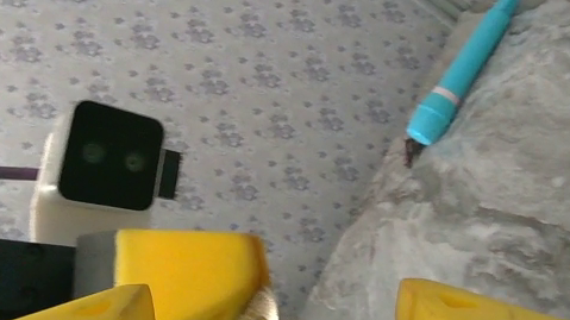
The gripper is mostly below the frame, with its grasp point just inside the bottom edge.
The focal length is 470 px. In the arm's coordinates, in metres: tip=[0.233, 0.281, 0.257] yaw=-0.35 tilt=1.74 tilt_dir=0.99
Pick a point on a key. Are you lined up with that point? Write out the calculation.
Key: at (264, 309)
Spot straight below the gripper: below the picture
Offset right in the picture ≈ -0.012 m
Offset up in the picture ≈ 0.021 m
Picture right, in the arm's axes = (cos(yaw), sin(yaw)) = (cos(-0.35), sin(-0.35)) = (0.939, -0.343)
Picture up, in the arm's axes = (-sin(yaw), cos(yaw)) = (0.343, 0.939)
Move = offset right × picture right + offset up × picture up = -0.012 × (0.939, -0.343) + 0.021 × (0.343, 0.939) = (-0.004, 0.024) m
Target = tip + move = (0.233, 0.281) + (-0.004, 0.024) = (0.229, 0.305) m
Distance to move = √((-0.004)² + 0.024²) = 0.024 m
Lined up (within 0.02 m)? 0.024 ≥ 0.02, so no
